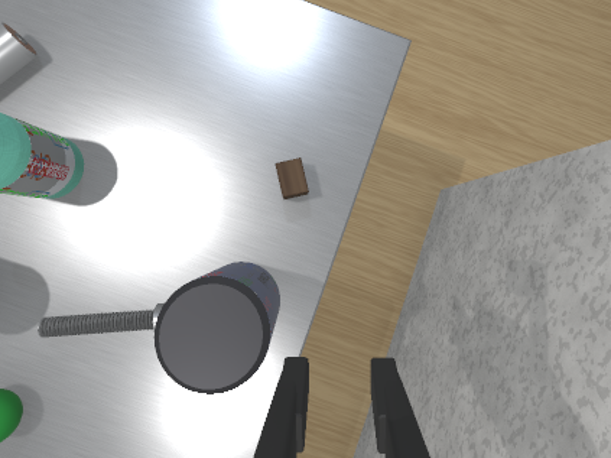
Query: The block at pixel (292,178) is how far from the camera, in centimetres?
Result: Somewhere near 34.1 centimeters.
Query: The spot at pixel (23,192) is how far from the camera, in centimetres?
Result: Somewhere near 32.4 centimeters.
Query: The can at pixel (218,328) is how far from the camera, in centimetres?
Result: Somewhere near 25.0 centimeters.
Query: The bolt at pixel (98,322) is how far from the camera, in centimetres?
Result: Somewhere near 35.3 centimeters.
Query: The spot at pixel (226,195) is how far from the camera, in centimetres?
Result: Somewhere near 37.1 centimeters.
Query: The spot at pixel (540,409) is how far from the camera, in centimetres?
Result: Somewhere near 43.7 centimeters.
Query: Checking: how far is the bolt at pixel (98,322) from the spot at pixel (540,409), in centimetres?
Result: Roughly 42.4 centimeters in a straight line.
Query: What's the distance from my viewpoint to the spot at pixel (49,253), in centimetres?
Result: 37.0 centimeters.
